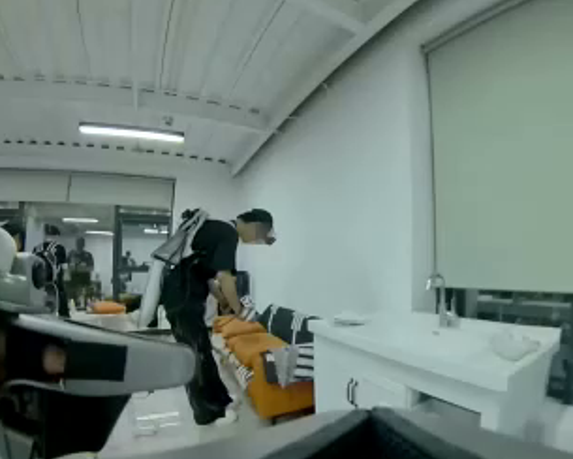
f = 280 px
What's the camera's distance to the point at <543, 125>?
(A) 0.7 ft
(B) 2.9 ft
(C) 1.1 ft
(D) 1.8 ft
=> (B) 2.9 ft
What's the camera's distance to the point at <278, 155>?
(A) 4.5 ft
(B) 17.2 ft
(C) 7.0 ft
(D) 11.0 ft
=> (D) 11.0 ft
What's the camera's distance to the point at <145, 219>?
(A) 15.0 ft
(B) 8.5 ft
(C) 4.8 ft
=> (A) 15.0 ft
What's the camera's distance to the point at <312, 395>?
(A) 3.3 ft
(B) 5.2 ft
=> (B) 5.2 ft
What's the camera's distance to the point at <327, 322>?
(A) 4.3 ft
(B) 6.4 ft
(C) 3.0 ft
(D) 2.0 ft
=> (A) 4.3 ft
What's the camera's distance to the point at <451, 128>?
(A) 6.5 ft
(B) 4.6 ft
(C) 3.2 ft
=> (B) 4.6 ft
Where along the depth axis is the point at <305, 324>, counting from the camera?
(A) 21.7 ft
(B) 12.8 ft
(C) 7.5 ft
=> (C) 7.5 ft
